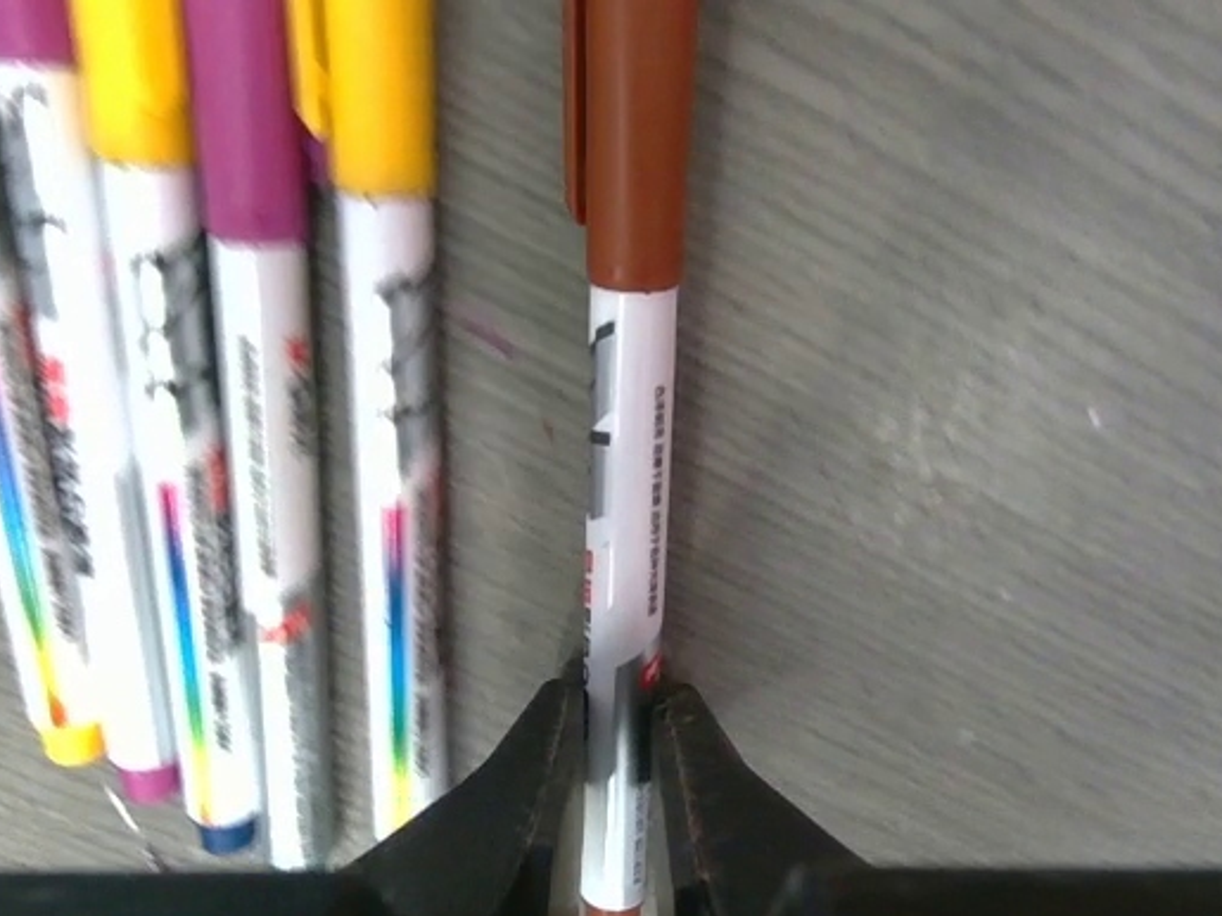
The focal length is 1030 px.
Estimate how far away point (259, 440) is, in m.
0.124
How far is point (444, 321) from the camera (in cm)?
12.6
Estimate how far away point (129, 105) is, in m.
0.107
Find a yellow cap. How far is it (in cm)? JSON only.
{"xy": [364, 72], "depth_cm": 10.4}
